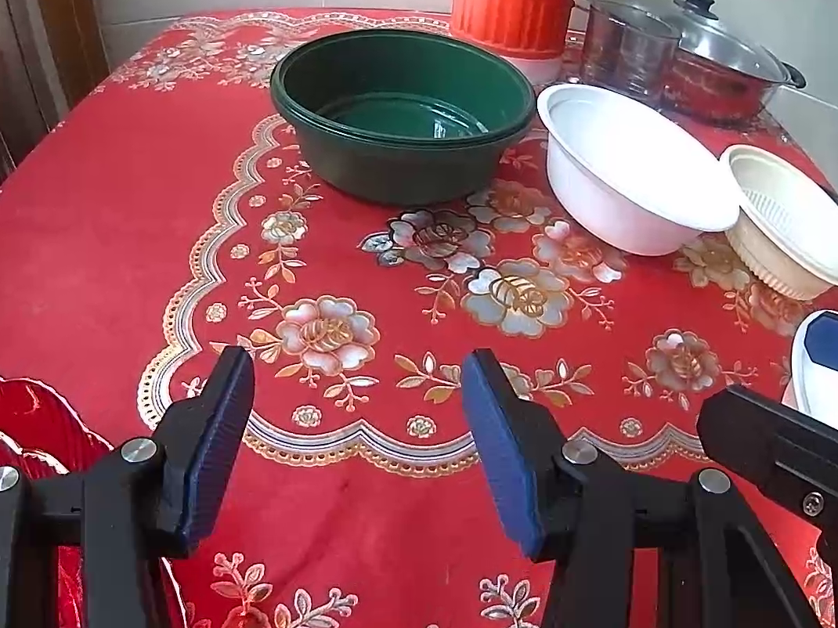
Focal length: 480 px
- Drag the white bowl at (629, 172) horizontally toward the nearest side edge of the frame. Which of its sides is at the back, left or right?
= left
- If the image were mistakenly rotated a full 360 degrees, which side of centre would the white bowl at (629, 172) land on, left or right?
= right
